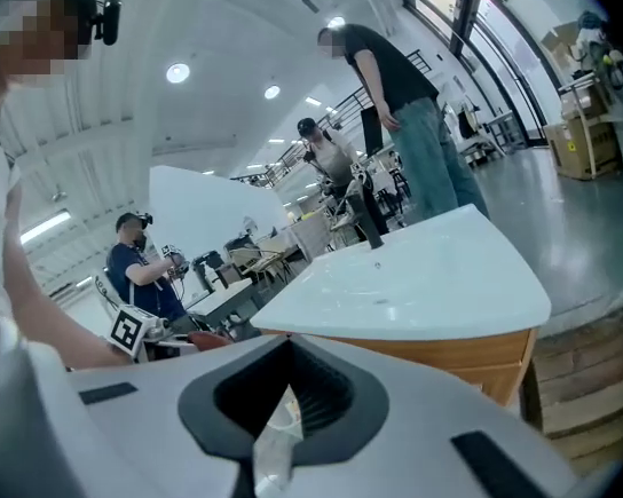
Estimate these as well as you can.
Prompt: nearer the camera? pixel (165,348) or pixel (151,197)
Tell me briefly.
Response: Pixel (165,348), it seems.

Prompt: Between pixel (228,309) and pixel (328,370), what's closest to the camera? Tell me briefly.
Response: It looks like pixel (328,370) is nearer.

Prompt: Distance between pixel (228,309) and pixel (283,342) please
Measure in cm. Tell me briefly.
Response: I get 102.8 cm.

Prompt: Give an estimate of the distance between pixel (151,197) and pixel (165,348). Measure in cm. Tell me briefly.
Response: 369.2 cm or so.

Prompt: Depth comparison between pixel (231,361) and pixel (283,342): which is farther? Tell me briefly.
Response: Pixel (283,342) is farther.

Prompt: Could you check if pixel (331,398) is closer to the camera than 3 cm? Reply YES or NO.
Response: NO

